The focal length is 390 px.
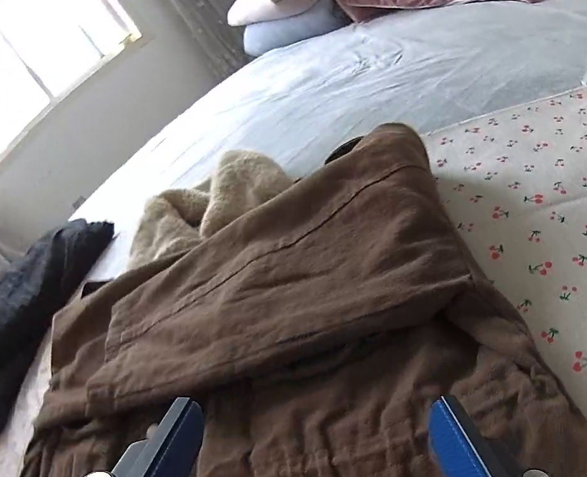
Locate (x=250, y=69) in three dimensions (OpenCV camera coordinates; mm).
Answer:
(-168, -654, 1397)

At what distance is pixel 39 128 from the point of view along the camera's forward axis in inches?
71.69

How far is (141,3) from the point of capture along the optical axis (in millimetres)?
1929

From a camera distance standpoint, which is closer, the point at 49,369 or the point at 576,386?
the point at 576,386

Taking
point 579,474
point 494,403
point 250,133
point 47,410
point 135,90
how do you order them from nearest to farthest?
1. point 579,474
2. point 494,403
3. point 47,410
4. point 250,133
5. point 135,90

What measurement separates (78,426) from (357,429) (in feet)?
1.04

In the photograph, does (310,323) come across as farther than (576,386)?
Yes

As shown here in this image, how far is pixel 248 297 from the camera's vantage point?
30.6 cm

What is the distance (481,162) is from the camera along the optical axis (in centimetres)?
35.3

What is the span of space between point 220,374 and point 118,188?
98.4 cm

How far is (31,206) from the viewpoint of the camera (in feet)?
6.11

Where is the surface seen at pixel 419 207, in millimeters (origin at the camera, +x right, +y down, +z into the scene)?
(89, -24, 269)

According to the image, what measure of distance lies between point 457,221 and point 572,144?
157mm

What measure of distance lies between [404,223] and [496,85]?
347mm

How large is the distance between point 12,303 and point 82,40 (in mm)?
1946

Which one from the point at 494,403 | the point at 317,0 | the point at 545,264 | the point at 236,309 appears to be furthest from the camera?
the point at 317,0

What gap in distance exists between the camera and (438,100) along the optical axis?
494 mm

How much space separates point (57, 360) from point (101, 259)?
31.5 cm

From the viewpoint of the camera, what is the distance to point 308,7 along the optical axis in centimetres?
122.6

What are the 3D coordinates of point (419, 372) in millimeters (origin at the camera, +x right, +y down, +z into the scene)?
(68, 71, 194)

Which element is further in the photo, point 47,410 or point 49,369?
point 49,369

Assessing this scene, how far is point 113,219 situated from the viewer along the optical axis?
2.880ft

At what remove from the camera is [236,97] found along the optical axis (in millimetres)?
1133
